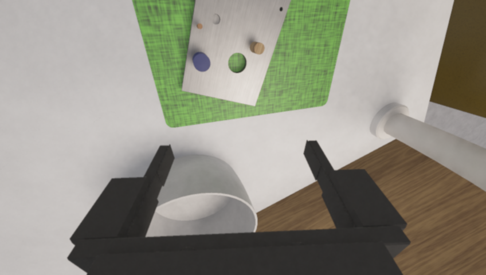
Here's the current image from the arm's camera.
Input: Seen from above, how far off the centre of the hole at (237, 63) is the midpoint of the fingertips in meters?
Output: 0.052
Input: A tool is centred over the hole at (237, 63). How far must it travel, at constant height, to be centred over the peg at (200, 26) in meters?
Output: 0.069
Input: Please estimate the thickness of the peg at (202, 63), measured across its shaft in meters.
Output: 0.022
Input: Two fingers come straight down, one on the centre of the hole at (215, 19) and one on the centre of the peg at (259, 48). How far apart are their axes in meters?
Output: 0.065
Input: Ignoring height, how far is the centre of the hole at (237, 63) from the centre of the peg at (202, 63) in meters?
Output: 0.054
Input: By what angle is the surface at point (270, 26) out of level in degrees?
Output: 0
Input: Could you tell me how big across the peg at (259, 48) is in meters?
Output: 0.015
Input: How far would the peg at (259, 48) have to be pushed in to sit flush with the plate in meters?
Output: 0.021
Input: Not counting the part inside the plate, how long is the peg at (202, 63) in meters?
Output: 0.023
